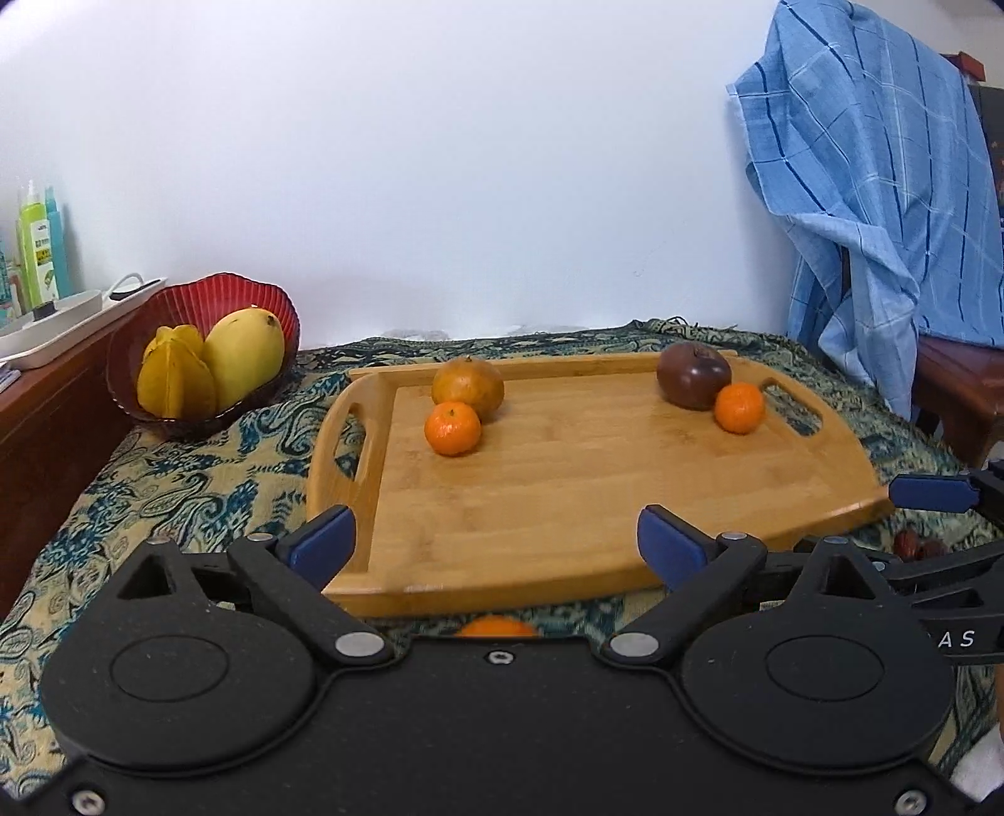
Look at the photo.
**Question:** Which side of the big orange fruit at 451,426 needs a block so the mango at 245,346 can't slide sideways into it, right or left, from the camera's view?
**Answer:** Left

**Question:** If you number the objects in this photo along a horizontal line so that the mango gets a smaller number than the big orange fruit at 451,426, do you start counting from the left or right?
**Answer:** Left

